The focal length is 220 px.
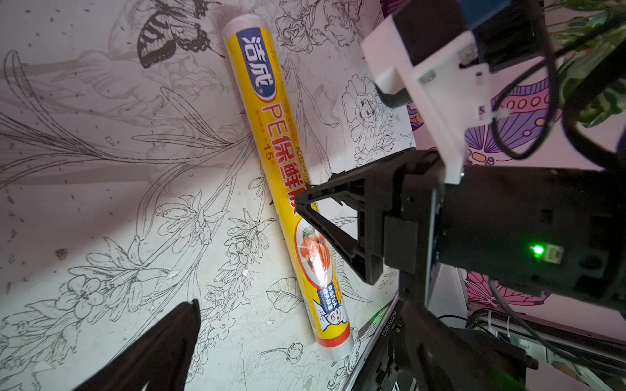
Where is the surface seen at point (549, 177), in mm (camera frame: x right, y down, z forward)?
(117, -6, 104)

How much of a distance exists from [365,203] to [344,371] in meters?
0.254

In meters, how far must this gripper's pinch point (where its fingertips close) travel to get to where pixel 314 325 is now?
0.143

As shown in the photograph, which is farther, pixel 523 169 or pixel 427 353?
pixel 523 169

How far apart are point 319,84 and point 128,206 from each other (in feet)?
0.719

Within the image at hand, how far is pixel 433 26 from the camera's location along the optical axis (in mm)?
99

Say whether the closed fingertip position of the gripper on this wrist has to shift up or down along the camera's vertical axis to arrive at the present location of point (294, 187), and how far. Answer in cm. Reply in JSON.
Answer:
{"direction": "up", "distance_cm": 5.4}

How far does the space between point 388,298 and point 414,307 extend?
0.965ft

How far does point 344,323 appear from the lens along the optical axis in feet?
0.716

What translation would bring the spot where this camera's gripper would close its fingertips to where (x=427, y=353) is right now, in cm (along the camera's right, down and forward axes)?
(4.5, 0.4, -1.7)

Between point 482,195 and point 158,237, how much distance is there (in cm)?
20.0

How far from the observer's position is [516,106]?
360 millimetres

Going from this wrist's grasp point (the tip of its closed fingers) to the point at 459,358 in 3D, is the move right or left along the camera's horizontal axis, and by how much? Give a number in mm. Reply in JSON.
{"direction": "right", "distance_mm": 48}

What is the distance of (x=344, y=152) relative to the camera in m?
0.285

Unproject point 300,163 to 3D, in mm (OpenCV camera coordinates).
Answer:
(-2, -23, 194)

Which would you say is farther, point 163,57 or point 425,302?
point 163,57

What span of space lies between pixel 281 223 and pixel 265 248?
2.9 cm

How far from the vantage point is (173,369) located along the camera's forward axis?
0.076 metres

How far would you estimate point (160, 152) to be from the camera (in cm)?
15.7

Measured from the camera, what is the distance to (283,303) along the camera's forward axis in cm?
21.9

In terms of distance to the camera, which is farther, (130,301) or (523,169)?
(130,301)

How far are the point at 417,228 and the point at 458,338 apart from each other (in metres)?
0.045

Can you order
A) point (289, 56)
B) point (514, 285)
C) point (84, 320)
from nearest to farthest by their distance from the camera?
point (514, 285)
point (84, 320)
point (289, 56)

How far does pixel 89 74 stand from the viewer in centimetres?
13.5

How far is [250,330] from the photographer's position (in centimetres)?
19.5

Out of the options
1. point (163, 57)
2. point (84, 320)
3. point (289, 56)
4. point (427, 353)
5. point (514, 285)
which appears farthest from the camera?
point (289, 56)

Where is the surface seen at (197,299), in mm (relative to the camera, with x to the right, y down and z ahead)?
(-81, 78, 168)
